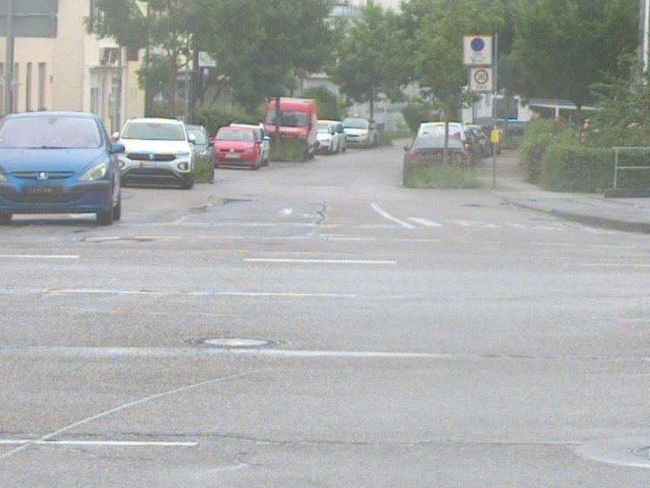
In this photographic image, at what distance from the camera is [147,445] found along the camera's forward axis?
16.1m

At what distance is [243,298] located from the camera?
80.6 feet

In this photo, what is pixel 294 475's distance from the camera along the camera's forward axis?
15.1 m

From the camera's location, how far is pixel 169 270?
26.8 metres

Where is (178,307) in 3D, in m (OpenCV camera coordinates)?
(-1.15, 0.50, 23.58)

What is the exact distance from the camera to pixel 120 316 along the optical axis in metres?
22.6

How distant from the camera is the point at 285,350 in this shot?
2071cm

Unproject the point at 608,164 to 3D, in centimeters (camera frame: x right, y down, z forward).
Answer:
(716, -199, 7548)

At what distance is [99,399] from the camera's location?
1787cm

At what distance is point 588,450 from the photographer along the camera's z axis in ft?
52.2

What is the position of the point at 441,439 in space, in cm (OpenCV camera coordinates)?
(64, 106, 1635)

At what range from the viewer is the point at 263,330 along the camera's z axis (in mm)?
21856
